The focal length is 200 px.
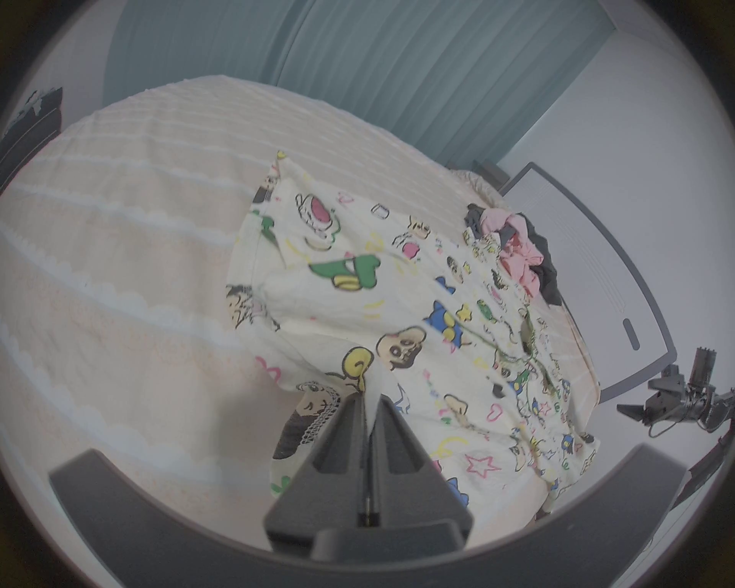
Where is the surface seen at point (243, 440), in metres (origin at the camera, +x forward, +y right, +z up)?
(0.080, -0.065, -0.078)

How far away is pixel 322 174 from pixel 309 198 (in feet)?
0.347

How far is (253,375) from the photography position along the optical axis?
10.2 cm

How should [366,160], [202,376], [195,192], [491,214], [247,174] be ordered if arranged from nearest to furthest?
[202,376] → [195,192] → [247,174] → [366,160] → [491,214]

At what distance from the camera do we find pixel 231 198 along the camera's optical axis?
0.536ft

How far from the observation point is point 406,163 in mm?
588

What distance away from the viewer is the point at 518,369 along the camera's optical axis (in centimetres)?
22.9

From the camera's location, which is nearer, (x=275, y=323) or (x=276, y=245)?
(x=275, y=323)

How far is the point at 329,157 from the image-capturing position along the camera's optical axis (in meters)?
0.323

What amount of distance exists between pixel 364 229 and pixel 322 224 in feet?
0.141

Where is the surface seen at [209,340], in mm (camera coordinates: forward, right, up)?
(100, -95, -28)

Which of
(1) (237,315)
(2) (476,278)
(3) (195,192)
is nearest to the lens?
(1) (237,315)

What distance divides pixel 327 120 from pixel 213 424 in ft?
2.545

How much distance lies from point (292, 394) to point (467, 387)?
0.150m

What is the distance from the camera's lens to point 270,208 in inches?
6.85

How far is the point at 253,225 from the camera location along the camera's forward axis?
0.154 meters

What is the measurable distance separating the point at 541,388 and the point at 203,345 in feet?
1.403

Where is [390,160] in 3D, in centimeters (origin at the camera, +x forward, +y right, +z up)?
(50.3, 6.8, 38.2)

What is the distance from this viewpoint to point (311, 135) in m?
0.357

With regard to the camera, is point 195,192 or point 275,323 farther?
point 195,192

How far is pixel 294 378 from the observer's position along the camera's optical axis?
107 mm

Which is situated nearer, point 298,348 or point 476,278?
point 298,348

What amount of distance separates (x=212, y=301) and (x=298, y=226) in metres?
0.104
